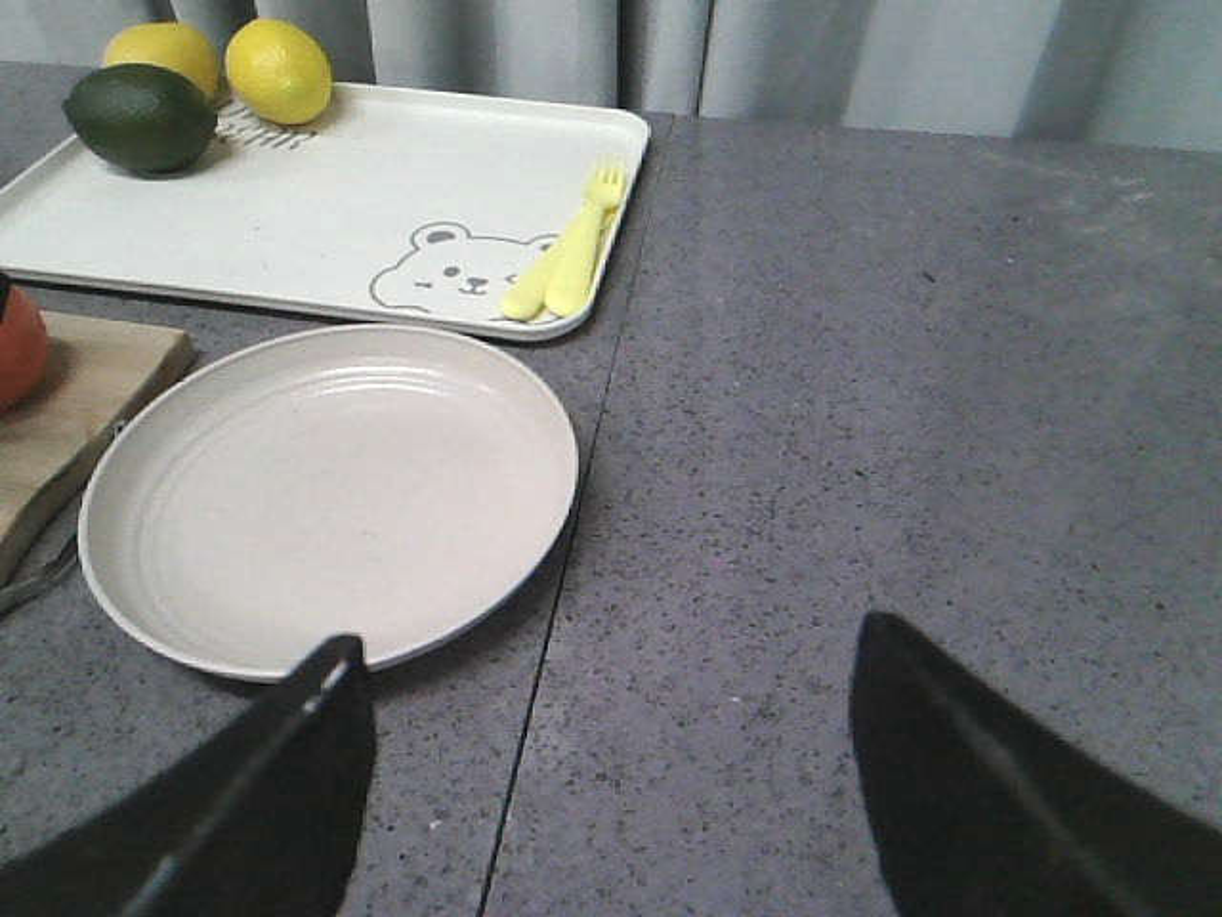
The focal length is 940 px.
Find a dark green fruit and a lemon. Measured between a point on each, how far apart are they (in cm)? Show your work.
Dark green fruit: pixel (142, 115), depth ≈ 57.7 cm
Lemon: pixel (277, 67), depth ≈ 62.5 cm
Difference in the image plane ≈ 8.1 cm
Depth difference = 62.5 − 57.7 = 4.8 cm
Distance = √(difference in the image plane² + depth difference²) = √(8.1² + 4.8²) = 9.4 cm
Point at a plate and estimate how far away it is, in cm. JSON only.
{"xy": [354, 478], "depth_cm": 42.2}
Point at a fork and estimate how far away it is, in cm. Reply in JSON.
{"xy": [566, 295], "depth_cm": 51.0}
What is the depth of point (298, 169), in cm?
62.7
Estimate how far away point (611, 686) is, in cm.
34.6
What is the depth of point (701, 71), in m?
0.69
